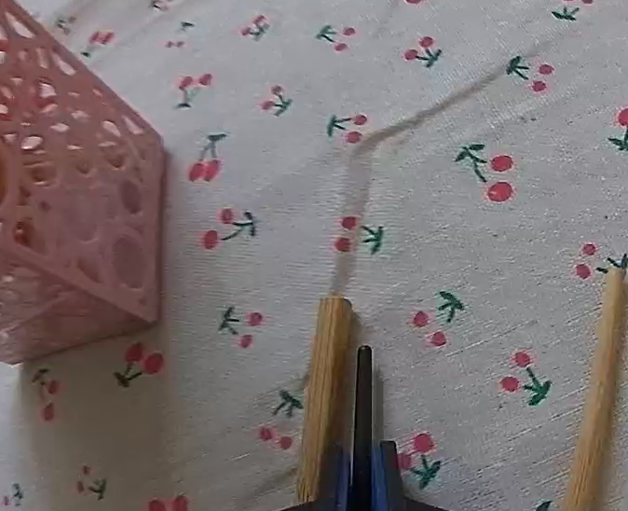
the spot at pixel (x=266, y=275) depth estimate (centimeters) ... 15.4
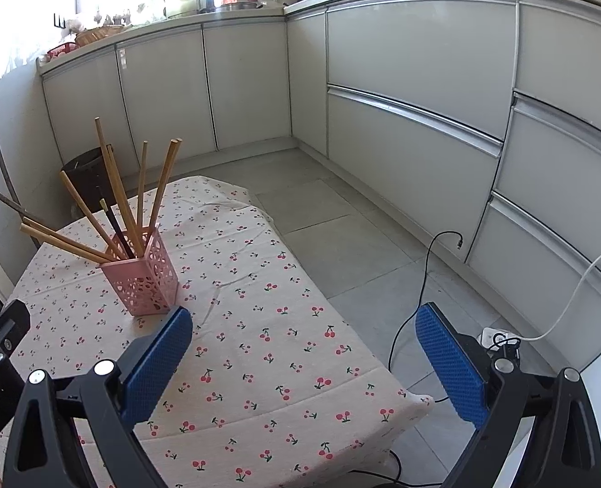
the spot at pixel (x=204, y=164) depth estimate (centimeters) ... 132.7
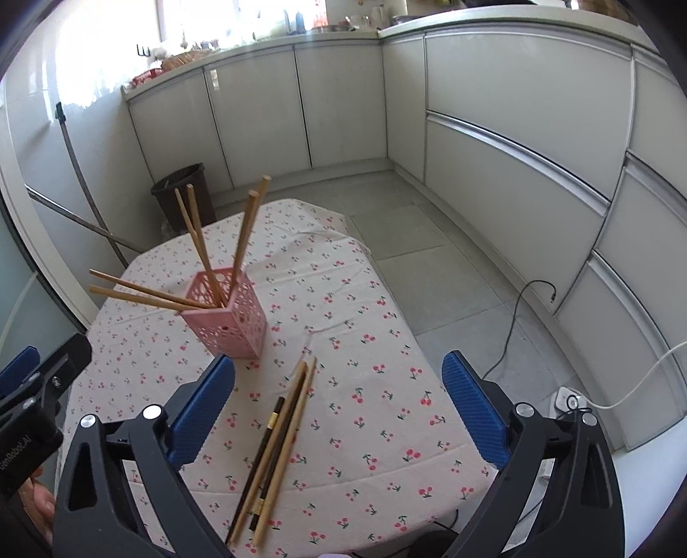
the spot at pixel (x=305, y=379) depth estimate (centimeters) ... 29.9
